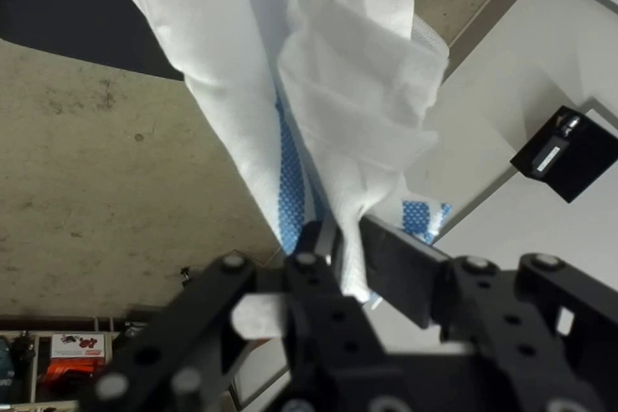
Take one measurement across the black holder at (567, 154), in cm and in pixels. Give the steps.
Physical size ≈ 18.6 cm
Edges: (541, 128), (595, 179)
Size in the image = √((595 − 541)² + (179 − 128)²) = 74 px
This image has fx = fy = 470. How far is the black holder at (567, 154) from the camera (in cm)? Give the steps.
Depth = focal length × physical size ÷ size in the image = 470 × 18.6 ÷ 74 = 118.1 cm
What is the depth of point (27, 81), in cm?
147.5
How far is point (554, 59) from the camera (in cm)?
140.2
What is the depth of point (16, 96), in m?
1.506
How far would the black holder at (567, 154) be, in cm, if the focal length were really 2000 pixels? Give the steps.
Depth = focal length × physical size ÷ size in the image = 2000 × 18.6 ÷ 74 = 502.7 cm
